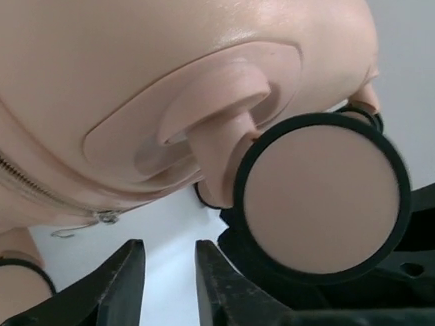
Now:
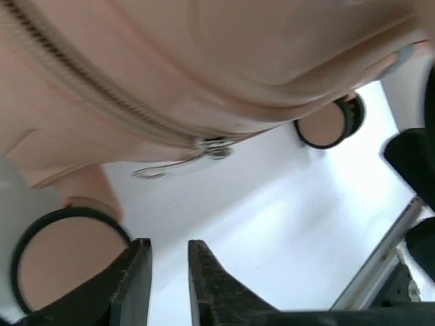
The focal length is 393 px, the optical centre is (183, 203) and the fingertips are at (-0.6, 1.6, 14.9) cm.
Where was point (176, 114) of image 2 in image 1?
[79, 198]
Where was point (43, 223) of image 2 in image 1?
out of view
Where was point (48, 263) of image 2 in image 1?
out of view
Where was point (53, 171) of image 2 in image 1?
out of view
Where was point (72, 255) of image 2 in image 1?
[5, 295]
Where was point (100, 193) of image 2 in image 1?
[26, 248]
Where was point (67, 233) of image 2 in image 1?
[1, 278]
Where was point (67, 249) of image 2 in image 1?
[1, 290]
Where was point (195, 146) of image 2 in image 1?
[93, 216]
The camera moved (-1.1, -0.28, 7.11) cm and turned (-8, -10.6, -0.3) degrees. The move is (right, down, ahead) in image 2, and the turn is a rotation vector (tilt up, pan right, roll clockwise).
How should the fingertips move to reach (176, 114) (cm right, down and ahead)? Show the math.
In image 1: (79, 198)
Lens distortion: small
Without the rotation = (79, 198) rotated by (8, 10.6, 0.3) degrees = (154, 143)
Parallax in y = 143 − 114 = 29 px
Pixels from centre = 143 − 203 = -60 px
Depth = (focal length × move down − pixels from centre × move ahead) ÷ parallax = (393 × (-0.28) − (-60) × 7.11) ÷ 29 = (-110.04 − (-426.6)) ÷ 29 = 316.56 ÷ 29 = 10.9 cm
Right of the camera = (x − centre x) × depth ÷ focal length = (176 − 183) × 10.9 ÷ 393 = -0.2 cm
Down from the camera = (y − centre y) × depth ÷ focal length = (114 − 203) × 10.9 ÷ 393 = -2.5 cm
From the fingertips = (right, down, depth) − fingertips = (-0.2, -2.5, 10.9) − (-0.6, 1.6, 14.9) = (0.4, -4.1, -4.0) cm
Between the fingers? no
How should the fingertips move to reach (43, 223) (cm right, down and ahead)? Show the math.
In image 1: out of view, so can't triangulate
Depth ≈ 16.4 cm
Right of the camera = (x − centre x) × depth ÷ focal length = (43 − 183) × 16.4 ÷ 393 = -5.8 cm
Down from the camera = (y − centre y) × depth ÷ focal length = (223 − 203) × 16.4 ÷ 393 = 0.8 cm
From the fingertips = (right, down, depth) − fingertips = (-5.8, 0.8, 16.4) − (-0.6, 1.6, 14.9) = (-5.2, -0.8, 1.5) cm
Between the fingers? no
